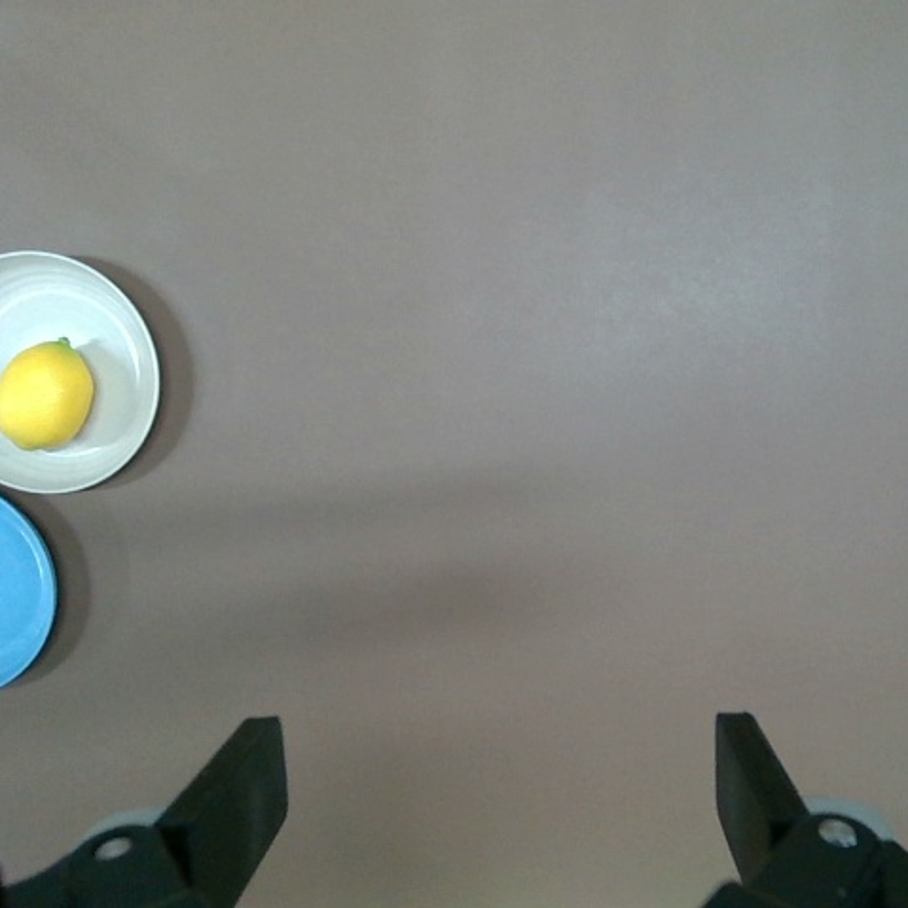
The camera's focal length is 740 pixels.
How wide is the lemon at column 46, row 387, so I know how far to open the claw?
~8.1 cm

